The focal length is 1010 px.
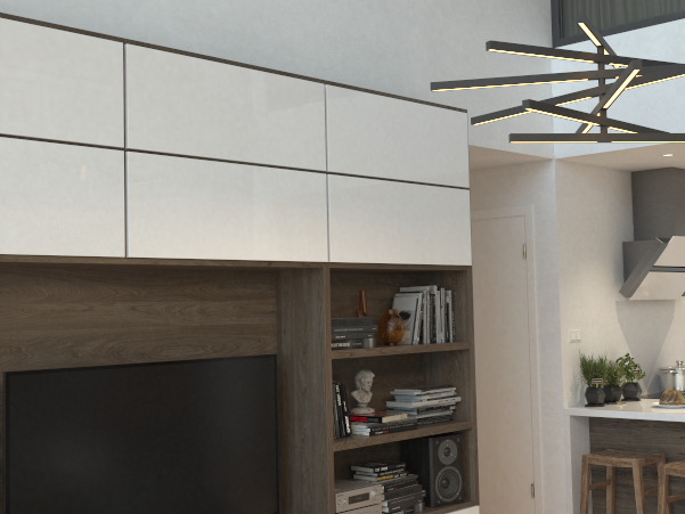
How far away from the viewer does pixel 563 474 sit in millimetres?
6168

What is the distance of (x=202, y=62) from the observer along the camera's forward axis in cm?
393

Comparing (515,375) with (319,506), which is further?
(515,375)

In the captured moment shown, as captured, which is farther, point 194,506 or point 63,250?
point 194,506

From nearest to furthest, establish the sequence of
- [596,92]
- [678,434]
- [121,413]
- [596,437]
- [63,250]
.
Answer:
[596,92] → [63,250] → [121,413] → [678,434] → [596,437]

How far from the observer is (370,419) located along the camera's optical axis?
15.2 ft

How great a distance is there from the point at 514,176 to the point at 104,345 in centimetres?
335

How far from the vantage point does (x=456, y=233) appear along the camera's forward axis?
196 inches

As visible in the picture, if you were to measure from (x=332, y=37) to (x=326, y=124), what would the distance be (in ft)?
2.39

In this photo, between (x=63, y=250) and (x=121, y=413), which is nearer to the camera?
(x=63, y=250)

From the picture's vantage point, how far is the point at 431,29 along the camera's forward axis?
5.47 meters

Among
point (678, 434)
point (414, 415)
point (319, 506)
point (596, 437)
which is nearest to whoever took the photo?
point (319, 506)

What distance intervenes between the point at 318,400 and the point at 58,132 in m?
1.60

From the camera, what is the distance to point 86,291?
3.91 m

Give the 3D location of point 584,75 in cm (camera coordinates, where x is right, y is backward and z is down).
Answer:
(75, -311, -57)

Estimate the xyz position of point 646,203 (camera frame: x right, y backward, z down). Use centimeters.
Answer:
(209, -684, -37)

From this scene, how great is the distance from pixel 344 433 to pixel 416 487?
523mm

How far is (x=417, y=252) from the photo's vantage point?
15.6 feet

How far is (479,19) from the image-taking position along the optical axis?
5.78 metres

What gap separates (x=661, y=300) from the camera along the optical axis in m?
7.14

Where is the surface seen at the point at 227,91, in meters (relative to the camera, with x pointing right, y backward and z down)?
(-0.45, -4.01, -0.65)

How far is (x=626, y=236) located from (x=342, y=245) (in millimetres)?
3105

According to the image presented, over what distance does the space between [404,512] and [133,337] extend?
5.08ft
